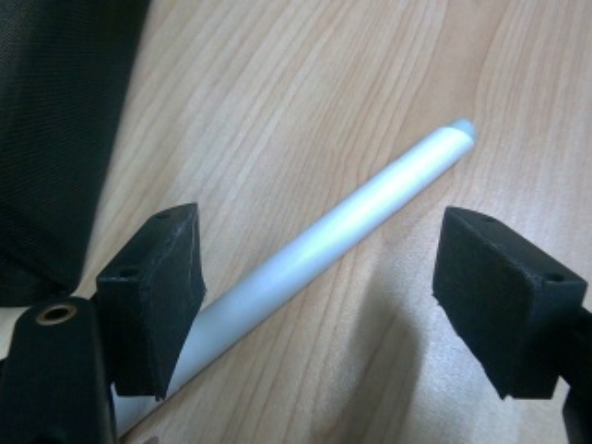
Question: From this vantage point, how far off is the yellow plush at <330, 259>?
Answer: No yellow plush in view, so I can't say.

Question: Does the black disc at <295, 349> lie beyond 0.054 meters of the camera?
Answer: There isn't a black disc in this view.

Question: Now determine: point <137, 93> or the white pen at <335, 230>, which is farther from the camera?
Answer: Point <137, 93>.

